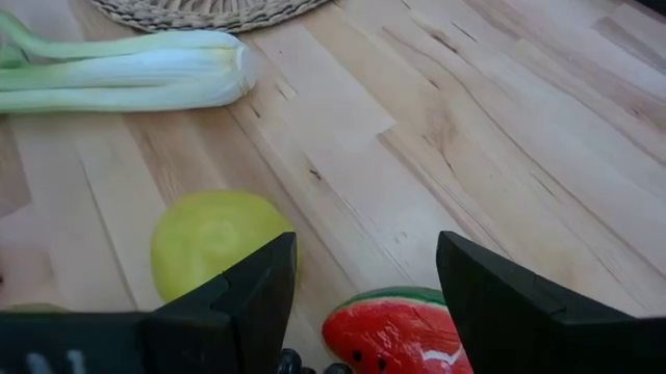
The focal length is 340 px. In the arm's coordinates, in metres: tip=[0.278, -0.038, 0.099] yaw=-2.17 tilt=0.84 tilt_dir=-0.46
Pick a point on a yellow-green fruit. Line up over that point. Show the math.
Yellow-green fruit: pixel (212, 239)
Going straight down, the gripper lands at: (381, 289)
Gap right in the picture ≈ -0.075 m
Gap up in the picture ≈ 0.018 m
Picture right, in the arm's axes = (cos(yaw), sin(yaw)) = (cos(-2.17), sin(-2.17)) = (-0.564, -0.826)
Picture up, in the arm's axes = (-sin(yaw), cos(yaw)) = (0.826, -0.564)
Move = gap right * picture right + gap up * picture up = -0.075 * (-0.564, -0.826) + 0.018 * (0.826, -0.564) = (0.057, 0.052) m
Goal = tip + move = (0.278, -0.038) + (0.057, 0.052) = (0.335, 0.014) m
Distance to move = sqrt(0.057^2 + 0.052^2) = 0.077 m
Lined up to begin with (within 0.02 m)? 0.077 >= 0.02, so no
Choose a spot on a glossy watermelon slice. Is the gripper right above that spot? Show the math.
Glossy watermelon slice: pixel (390, 332)
Going straight down, the gripper lands at: (381, 289)
Gap right in the picture ≈ 0.003 m
Gap up in the picture ≈ -0.021 m
Picture right, in the arm's axes = (cos(yaw), sin(yaw)) = (cos(-2.17), sin(-2.17)) = (-0.564, -0.826)
Picture up, in the arm's axes = (-sin(yaw), cos(yaw)) = (0.826, -0.564)
Move = gap right * picture right + gap up * picture up = 0.003 * (-0.564, -0.826) + (-0.021) * (0.826, -0.564) = (-0.019, 0.009) m
Goal = tip + move = (0.278, -0.038) + (-0.019, 0.009) = (0.259, -0.029) m
Distance to move = sqrt((-0.019)^2 + 0.009^2) = 0.021 m
Lined up (within 0.02 m)? 0.021 >= 0.02, so no
